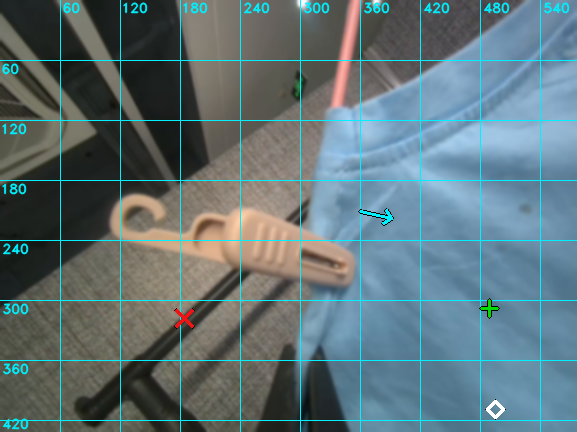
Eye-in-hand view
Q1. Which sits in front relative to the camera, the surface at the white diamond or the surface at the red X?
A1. surface at the white diamond

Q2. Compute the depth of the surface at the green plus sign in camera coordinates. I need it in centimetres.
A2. 9.5

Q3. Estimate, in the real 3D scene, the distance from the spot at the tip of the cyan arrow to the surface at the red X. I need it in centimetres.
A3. 24.7

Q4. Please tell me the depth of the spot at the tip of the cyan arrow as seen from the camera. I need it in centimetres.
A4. 10.3

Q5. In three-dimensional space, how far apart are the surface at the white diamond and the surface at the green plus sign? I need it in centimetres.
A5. 3.7

